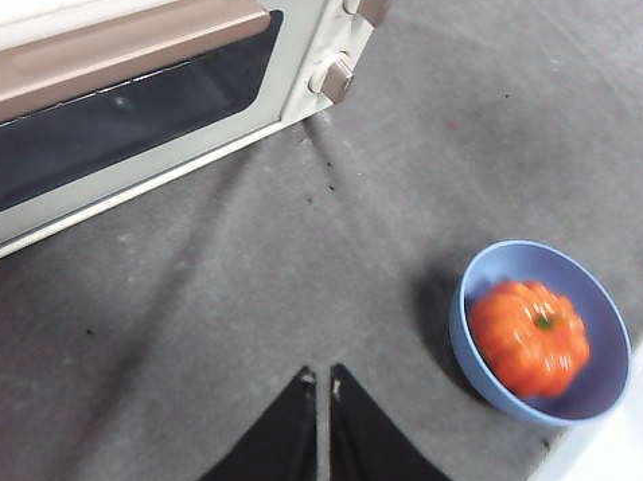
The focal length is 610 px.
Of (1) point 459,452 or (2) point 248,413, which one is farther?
(1) point 459,452

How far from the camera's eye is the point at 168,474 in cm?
35.9

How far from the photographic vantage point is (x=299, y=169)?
19.68 inches

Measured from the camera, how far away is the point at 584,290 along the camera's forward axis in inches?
18.92

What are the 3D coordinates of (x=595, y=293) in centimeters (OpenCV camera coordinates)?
(21.3, 4.1, 47.6)

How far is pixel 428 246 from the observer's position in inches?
19.90

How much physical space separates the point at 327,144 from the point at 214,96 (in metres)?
0.158

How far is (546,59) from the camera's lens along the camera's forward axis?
68.9 centimetres

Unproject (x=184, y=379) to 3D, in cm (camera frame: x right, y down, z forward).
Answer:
(-8.6, 8.8, 38.7)

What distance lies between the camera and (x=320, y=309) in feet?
1.456

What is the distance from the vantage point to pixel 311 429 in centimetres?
9.8

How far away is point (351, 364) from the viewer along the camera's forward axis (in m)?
0.432

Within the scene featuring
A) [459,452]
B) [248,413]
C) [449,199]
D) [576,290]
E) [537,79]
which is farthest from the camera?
[537,79]

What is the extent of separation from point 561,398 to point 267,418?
40.7cm

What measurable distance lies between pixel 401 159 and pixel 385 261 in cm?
10.9

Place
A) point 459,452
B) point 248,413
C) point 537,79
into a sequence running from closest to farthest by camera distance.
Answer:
point 248,413
point 459,452
point 537,79

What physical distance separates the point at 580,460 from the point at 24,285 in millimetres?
406

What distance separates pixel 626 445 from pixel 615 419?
20mm

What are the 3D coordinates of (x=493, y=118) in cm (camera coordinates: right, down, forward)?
(17.2, -12.2, 61.1)

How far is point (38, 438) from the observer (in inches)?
13.63

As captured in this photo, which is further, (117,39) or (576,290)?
(576,290)

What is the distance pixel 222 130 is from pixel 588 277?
30.2cm

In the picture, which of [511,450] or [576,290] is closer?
[511,450]
